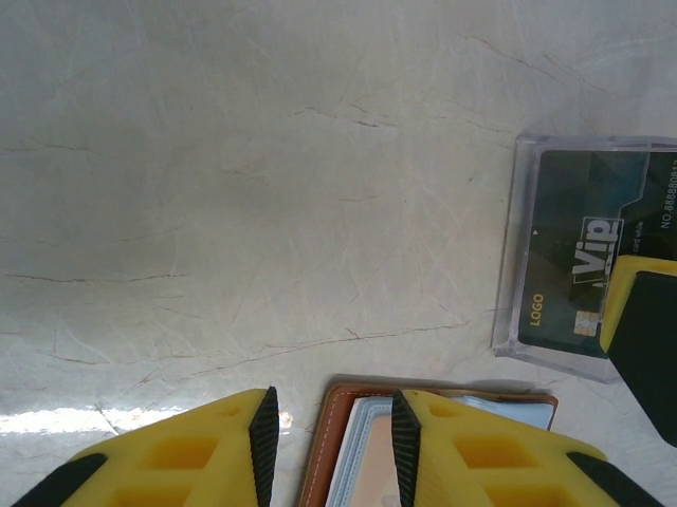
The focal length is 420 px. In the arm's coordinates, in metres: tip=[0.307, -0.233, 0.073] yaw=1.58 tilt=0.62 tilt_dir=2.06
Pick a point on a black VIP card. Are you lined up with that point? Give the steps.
Black VIP card: pixel (605, 203)
Where the gripper would land if lowered vertically: (247, 336)
Error right in the image ≈ 0.145 m
Error up in the image ≈ 0.041 m
Image right, in the arm's axes = (cos(yaw), sin(yaw)) = (cos(1.58), sin(1.58)) = (-0.009, 1.000)
Image up, in the arm's axes = (-sin(yaw), cos(yaw)) = (-1.000, -0.009)
Move = error right × image right + error up × image up = 0.145 × (-0.009, 1.000) + 0.041 × (-1.000, -0.009) = (-0.042, 0.145) m
Goal = tip + move = (0.307, -0.233) + (-0.042, 0.145) = (0.265, -0.088) m
Length of the move = √((-0.042)² + 0.145²) = 0.151 m
Lined up (within 0.02 m)? 0.151 ≥ 0.02, so no
